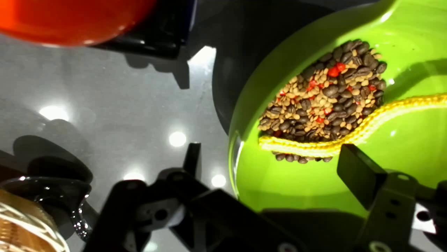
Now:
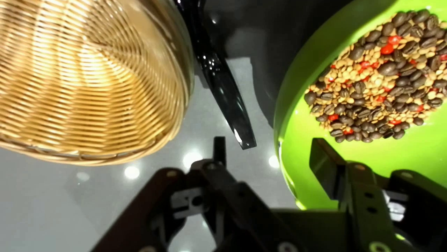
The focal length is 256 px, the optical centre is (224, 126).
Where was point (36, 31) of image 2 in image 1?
out of view
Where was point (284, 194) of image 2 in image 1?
out of view
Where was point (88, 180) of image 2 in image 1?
out of view
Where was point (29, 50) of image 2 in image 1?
out of view
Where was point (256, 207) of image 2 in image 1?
on the gripper
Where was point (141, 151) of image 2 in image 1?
out of view
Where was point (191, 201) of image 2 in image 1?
on the gripper
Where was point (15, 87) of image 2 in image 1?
out of view
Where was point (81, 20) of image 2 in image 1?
out of view
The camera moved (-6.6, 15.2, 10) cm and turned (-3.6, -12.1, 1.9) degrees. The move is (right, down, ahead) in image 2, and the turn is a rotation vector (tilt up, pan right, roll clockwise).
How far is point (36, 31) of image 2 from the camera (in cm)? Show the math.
In image 1: out of view, so can't triangulate
Depth by eye ≈ 18.3 cm
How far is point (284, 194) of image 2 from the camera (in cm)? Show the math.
In image 1: out of view, so can't triangulate
Depth by eye ≈ 33.7 cm
